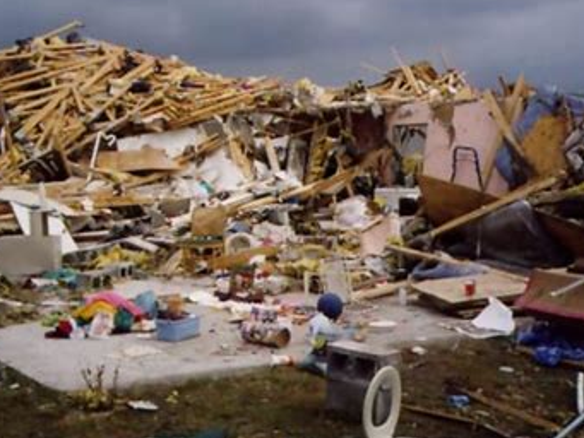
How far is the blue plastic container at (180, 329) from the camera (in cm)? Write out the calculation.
Opposite edges: (155, 331), (200, 325)
True size ~ 43.3 cm
Size in the image = sqrt((200 - 155)**2 + (331 - 325)**2) = 45 px
Focal length ~ 790 px
Depth = focal length * true size / size in the image = 790 * 43.3 / 45 = 760.2 cm
